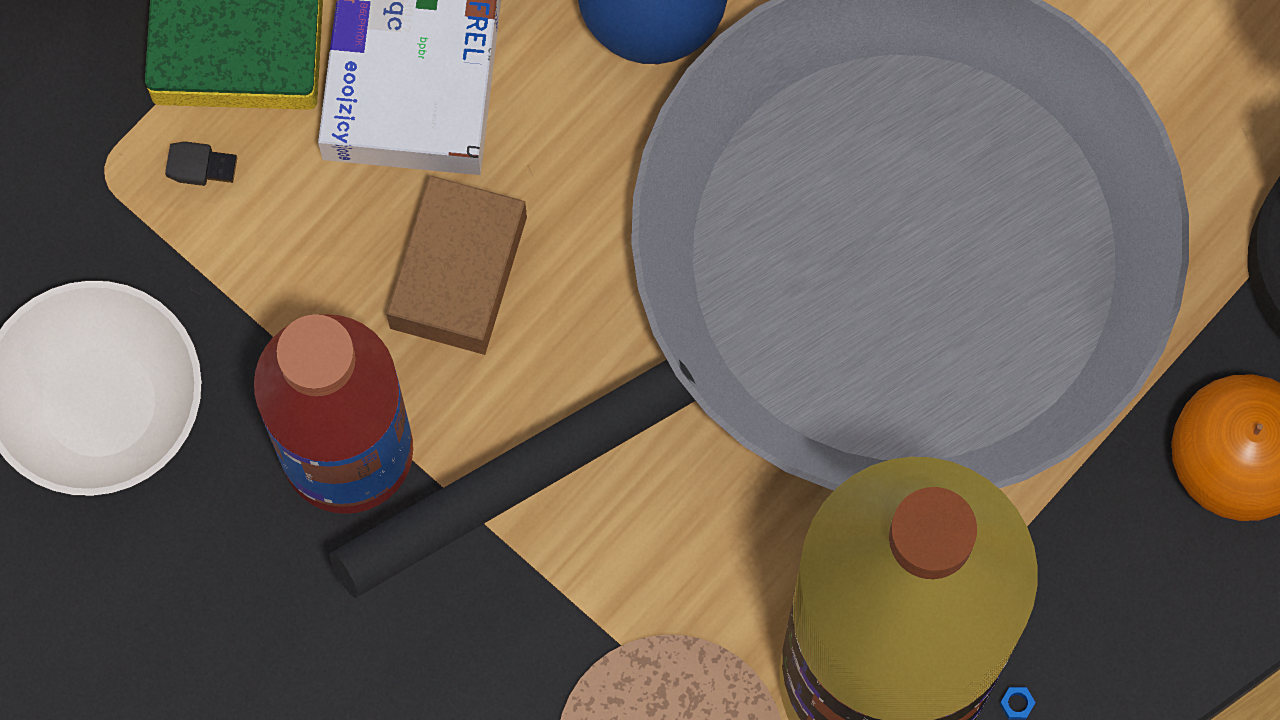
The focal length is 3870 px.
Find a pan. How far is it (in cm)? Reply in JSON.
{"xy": [877, 255], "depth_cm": 170.0}
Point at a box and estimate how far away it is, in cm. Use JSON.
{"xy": [457, 265], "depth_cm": 167.6}
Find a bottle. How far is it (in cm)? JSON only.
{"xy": [334, 412], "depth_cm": 154.3}
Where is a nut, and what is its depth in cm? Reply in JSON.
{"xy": [1012, 713], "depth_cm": 164.8}
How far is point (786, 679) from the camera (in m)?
1.601
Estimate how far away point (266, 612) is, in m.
1.667
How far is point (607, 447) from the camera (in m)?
1.636
